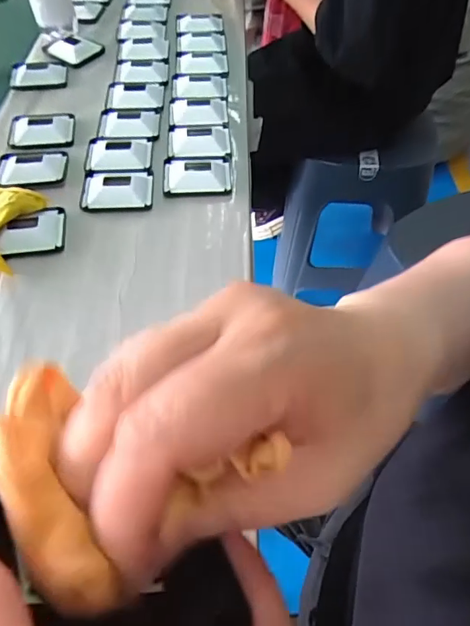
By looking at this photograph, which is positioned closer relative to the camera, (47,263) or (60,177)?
(47,263)

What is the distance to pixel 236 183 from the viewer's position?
0.555m

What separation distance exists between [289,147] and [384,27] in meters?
0.367

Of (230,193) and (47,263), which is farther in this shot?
(230,193)

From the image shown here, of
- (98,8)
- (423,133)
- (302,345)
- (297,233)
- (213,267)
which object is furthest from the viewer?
(423,133)

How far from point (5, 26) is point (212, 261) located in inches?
31.54

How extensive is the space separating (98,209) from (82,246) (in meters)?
0.053

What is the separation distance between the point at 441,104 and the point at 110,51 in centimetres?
140.8

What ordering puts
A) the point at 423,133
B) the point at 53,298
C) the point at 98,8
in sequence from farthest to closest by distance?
the point at 423,133 > the point at 98,8 > the point at 53,298

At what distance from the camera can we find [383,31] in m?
1.244

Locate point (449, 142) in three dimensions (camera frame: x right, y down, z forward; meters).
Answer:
(0.857, -0.677, 1.871)

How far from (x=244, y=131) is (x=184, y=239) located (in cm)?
21.5

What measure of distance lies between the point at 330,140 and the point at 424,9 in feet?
1.302

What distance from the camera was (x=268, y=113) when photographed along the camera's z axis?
1.147m

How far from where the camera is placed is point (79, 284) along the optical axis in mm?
456

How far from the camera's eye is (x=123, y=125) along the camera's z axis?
23.72 inches

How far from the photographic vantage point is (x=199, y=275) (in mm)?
488

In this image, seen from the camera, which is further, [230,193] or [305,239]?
[305,239]

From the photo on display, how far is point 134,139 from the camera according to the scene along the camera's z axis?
0.578 metres

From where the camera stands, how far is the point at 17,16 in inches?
36.55

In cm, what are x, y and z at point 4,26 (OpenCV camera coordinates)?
(-45.6, -56.5, 94.4)

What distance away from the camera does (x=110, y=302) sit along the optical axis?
1.457 ft

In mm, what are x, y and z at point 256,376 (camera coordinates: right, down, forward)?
(5, 15, 106)
